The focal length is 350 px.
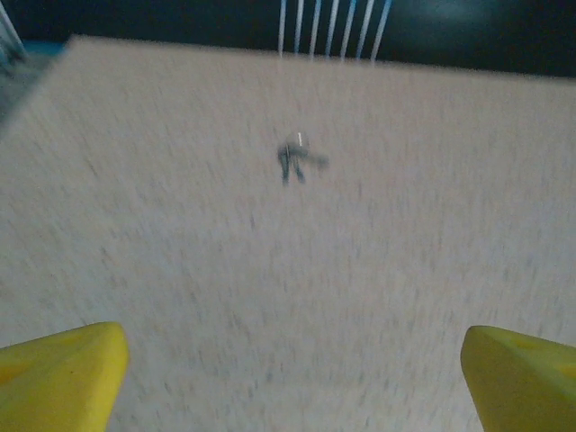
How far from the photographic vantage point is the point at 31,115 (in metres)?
0.314

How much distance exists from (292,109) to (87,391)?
0.314 m

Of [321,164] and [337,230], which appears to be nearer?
[337,230]

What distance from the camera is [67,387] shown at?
71 millimetres

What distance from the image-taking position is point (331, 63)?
0.413 meters

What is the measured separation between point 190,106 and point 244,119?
0.183 ft

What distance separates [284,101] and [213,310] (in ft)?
0.756

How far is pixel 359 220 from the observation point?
27.0 cm

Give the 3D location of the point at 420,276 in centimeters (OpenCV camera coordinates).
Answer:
(9.3, 4.3, 24.5)

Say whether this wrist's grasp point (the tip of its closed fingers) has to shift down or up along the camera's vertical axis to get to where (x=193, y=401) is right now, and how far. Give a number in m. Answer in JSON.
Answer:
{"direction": "down", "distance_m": 0.065}

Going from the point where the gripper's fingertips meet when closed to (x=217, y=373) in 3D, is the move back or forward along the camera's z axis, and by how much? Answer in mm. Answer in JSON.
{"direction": "forward", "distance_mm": 103}

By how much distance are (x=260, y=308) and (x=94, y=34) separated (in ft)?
1.317

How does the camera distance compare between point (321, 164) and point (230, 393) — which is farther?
point (321, 164)

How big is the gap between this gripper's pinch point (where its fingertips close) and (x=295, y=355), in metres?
0.122

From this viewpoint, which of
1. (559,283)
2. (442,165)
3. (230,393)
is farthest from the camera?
(442,165)

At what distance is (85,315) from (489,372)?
0.213m

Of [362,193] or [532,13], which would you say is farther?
[532,13]

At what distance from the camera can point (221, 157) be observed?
301 millimetres

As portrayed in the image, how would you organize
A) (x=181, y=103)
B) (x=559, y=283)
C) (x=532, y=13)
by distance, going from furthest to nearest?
(x=532, y=13) > (x=181, y=103) > (x=559, y=283)

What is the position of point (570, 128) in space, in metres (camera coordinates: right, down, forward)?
(0.303, -0.094, 0.372)

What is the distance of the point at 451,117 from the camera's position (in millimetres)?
366

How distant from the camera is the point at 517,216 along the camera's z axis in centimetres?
28.7

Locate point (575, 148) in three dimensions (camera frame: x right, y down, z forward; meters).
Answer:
(0.292, -0.068, 0.352)

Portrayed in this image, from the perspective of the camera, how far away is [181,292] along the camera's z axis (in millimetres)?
223

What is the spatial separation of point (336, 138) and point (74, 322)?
251 millimetres

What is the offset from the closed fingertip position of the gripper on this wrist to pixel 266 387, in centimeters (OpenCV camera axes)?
(-1.3, 6.1, 10.0)

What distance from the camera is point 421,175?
307mm
